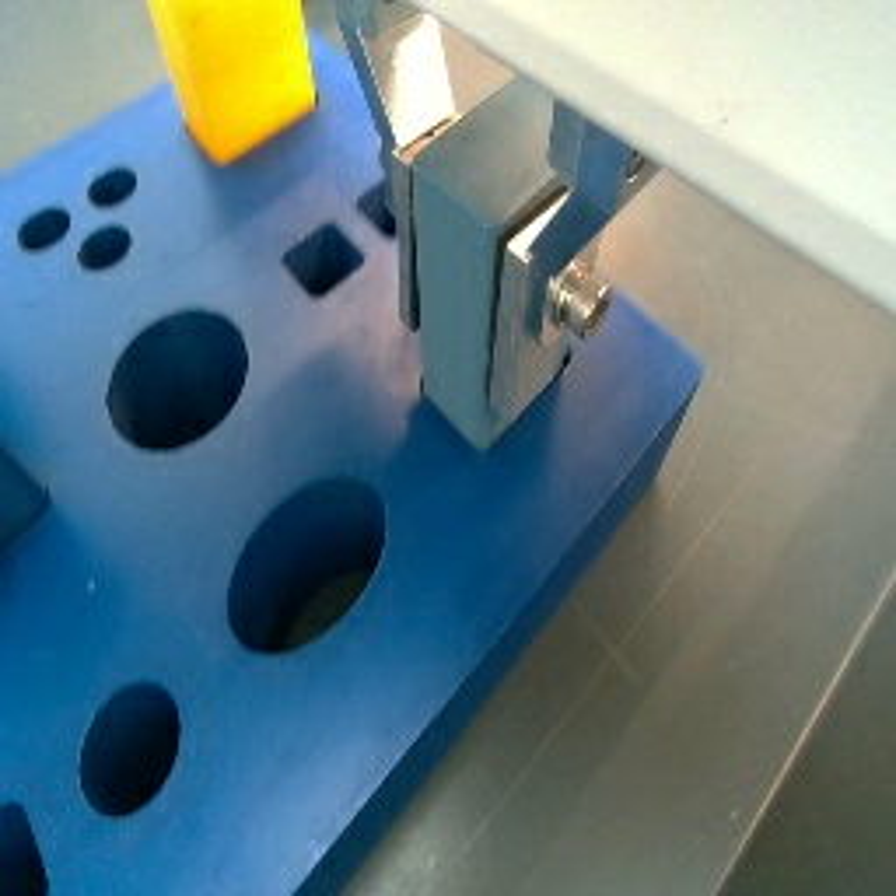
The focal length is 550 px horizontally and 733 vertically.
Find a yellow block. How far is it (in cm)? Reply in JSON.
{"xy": [232, 71], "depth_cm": 20.4}
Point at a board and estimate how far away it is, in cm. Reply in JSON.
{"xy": [421, 666], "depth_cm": 13.5}
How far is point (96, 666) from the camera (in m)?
0.134
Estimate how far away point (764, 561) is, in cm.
20.0
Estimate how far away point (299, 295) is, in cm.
18.6
